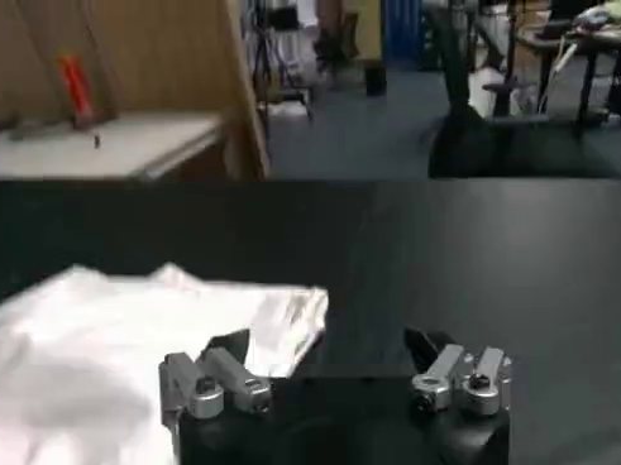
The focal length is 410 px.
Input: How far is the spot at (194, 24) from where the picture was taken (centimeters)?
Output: Around 139.4 centimeters.
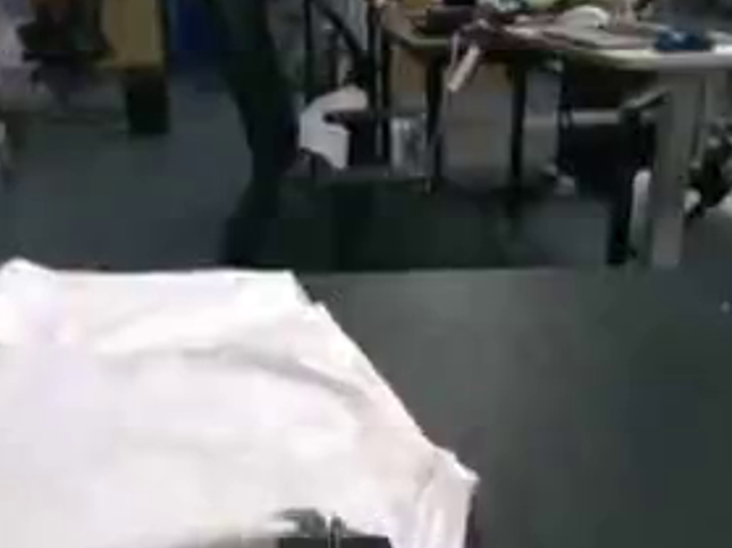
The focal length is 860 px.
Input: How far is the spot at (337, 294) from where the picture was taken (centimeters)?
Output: Around 51.4 centimeters.
